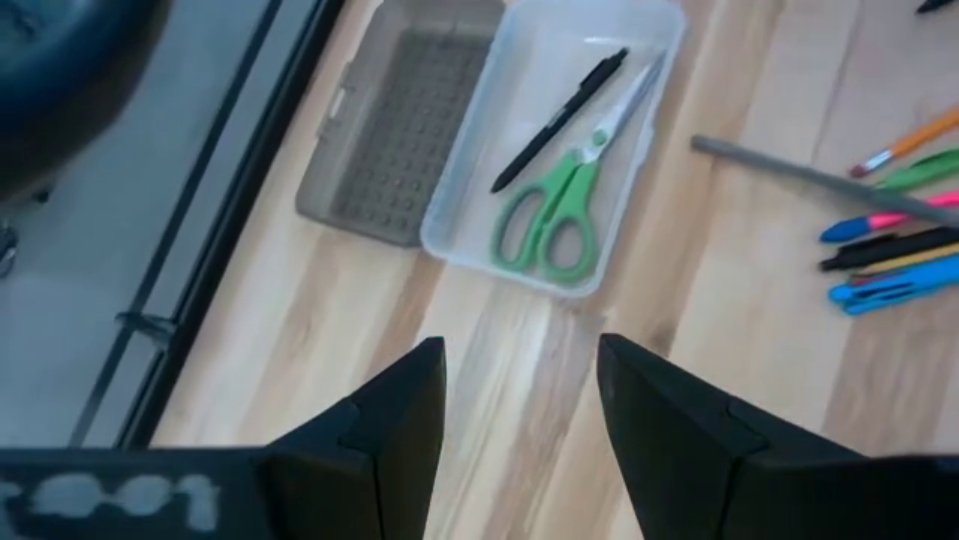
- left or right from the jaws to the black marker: right
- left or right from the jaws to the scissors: right
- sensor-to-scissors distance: 0.342 metres
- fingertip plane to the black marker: 0.283 metres
